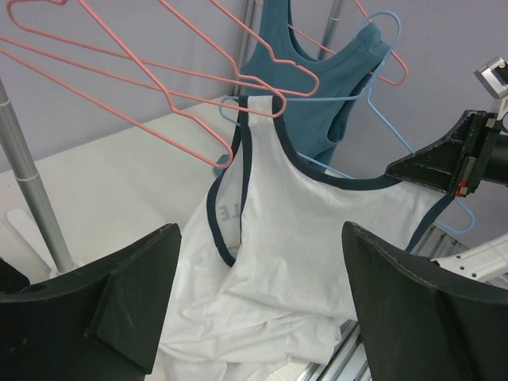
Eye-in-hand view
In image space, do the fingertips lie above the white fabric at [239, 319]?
Yes.
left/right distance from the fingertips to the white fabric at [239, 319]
Approximately 3.3 cm to the left.
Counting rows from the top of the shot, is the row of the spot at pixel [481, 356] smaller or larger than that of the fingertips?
The row number is larger for the spot at pixel [481, 356].
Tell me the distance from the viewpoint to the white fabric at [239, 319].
Depth: 50.8 cm.
